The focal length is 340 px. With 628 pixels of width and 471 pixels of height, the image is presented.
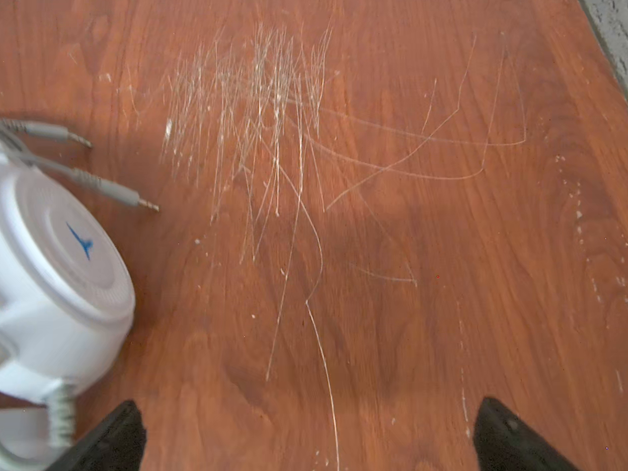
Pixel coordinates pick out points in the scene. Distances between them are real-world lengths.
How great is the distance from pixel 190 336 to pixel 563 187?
0.26 m

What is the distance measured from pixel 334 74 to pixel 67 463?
10.12 inches

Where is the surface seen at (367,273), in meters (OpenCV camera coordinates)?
(0.032, 0.021, 0.207)

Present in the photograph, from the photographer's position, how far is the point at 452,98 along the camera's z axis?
25.7 cm

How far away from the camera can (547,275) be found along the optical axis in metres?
0.21

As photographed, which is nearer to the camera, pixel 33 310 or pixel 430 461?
pixel 33 310

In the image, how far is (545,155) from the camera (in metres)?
0.24

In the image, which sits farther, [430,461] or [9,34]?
[9,34]

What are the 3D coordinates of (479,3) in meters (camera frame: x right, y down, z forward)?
(0.146, -0.193, 0.297)

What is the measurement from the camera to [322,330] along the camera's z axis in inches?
7.63

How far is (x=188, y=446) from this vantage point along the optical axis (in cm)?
17.1

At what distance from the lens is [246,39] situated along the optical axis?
26.6cm

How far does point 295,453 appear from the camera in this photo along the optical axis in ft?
0.57

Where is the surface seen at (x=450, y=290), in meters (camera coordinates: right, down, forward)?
(0.081, 0.030, 0.206)

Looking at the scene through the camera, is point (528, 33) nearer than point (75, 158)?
No

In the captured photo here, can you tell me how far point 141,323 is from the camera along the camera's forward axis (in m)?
0.19

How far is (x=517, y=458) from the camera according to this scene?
0.08 metres

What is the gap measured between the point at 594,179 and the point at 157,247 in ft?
0.97

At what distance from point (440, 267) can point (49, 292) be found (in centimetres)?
19.4

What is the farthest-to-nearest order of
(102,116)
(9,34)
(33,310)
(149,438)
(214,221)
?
(9,34)
(102,116)
(214,221)
(149,438)
(33,310)

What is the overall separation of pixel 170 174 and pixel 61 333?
0.13 metres

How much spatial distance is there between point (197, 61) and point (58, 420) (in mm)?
231

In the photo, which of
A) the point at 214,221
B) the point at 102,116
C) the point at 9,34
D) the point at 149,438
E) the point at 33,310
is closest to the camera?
the point at 33,310
